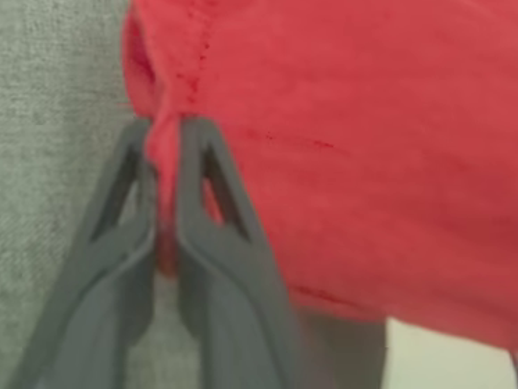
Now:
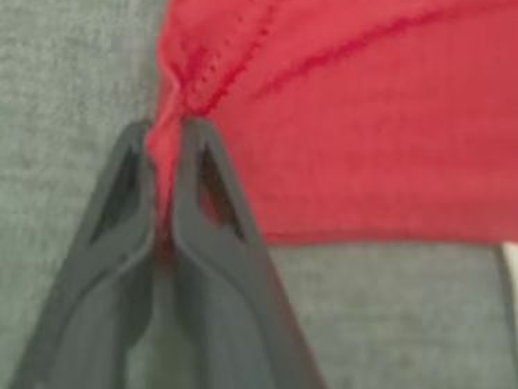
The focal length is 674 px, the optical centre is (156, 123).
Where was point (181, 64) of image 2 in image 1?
moved
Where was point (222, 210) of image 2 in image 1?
on the gripper
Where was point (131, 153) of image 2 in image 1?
on the gripper
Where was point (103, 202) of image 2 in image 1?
on the gripper
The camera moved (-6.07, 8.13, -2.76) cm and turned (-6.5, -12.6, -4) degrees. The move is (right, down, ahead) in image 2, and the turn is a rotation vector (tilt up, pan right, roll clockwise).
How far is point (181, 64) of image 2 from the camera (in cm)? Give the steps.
Same point in image 1: it moved, so can't triangulate
Estimated depth ≈ 11.0 cm
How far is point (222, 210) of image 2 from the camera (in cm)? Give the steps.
Same point in image 1: it moves with the camera, so can't triangulate
Estimated depth ≈ 9.0 cm
